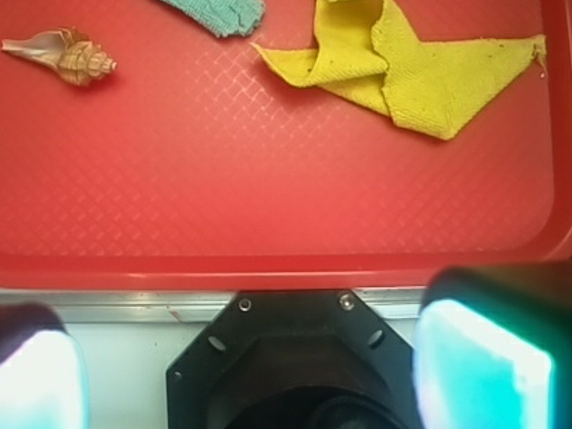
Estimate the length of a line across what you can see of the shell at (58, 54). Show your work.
Actual span ≈ 2.6 cm
Edges: (52, 69), (71, 29)
Span in the image = √((71 − 52)² + (69 − 29)²) = 44 px
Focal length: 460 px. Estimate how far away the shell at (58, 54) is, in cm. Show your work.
Depth = focal length × actual span / span in the image = 460 × 2.6 / 44 = 27.2 cm
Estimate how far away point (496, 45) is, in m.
0.28
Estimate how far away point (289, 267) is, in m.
0.27
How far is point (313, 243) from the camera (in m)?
0.28
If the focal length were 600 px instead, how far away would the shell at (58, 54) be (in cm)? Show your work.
Depth = focal length × actual span / span in the image = 600 × 2.6 / 44 = 35.5 cm
